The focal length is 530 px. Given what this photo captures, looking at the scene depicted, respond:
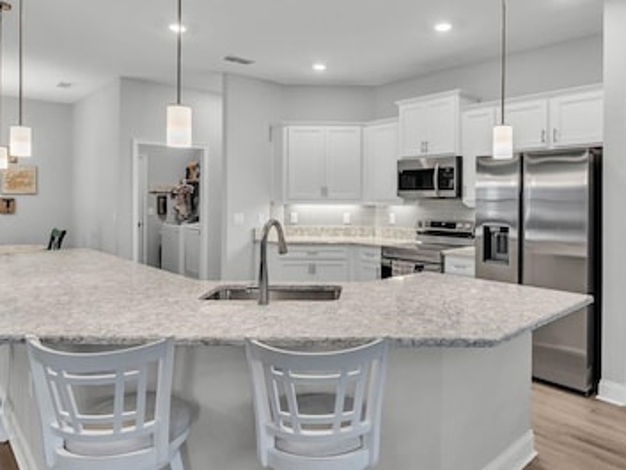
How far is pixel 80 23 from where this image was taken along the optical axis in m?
4.32

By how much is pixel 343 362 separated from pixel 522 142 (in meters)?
3.33

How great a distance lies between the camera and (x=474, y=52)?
477 cm

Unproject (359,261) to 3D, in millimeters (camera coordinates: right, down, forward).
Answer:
(510, 275, 5612)

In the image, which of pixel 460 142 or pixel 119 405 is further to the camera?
pixel 460 142

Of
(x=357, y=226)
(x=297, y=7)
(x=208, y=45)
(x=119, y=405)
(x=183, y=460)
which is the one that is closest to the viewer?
(x=119, y=405)

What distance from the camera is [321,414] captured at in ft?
6.49

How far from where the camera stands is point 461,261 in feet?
14.9

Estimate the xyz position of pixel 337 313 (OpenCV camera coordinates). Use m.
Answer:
(0.11, 0.33, 2.25)

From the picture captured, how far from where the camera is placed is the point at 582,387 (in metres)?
3.54

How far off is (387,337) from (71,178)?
24.0 feet

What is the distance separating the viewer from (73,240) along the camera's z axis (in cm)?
803

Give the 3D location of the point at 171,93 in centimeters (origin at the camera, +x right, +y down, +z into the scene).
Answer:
(-174, -178, 669)

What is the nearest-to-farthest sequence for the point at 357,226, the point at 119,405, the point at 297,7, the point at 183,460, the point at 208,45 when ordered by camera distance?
the point at 119,405, the point at 183,460, the point at 297,7, the point at 208,45, the point at 357,226

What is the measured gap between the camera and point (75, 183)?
793cm

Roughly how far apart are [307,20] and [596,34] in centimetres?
240

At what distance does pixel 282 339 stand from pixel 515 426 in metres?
1.50

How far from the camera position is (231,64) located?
5.45m

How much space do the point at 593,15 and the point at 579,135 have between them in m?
0.90

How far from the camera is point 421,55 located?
4913 mm

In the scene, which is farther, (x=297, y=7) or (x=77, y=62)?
(x=77, y=62)

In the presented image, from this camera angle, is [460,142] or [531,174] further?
[460,142]

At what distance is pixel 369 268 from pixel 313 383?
11.1ft
